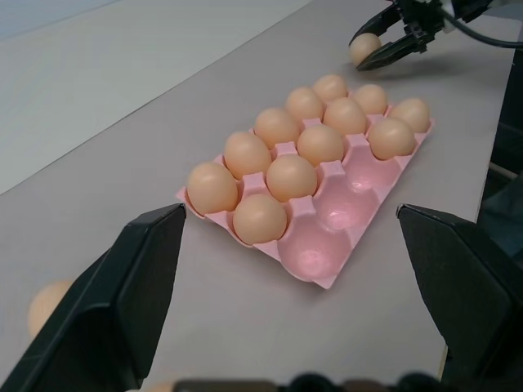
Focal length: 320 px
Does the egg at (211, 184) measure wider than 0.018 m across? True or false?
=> true
